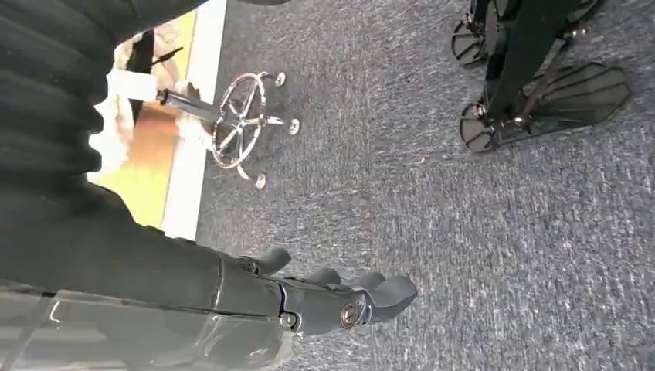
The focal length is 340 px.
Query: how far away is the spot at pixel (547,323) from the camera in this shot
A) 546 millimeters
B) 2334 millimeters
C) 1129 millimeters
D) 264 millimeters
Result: A
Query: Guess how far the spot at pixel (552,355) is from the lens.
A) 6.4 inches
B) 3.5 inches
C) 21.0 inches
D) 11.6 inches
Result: C
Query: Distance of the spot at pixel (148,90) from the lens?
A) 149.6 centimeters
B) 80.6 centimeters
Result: B
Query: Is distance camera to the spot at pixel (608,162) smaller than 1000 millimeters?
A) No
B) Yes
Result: B
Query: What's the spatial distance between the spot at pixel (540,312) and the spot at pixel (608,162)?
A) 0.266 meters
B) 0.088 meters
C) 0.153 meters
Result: A
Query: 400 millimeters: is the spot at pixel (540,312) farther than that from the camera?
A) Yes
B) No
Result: A
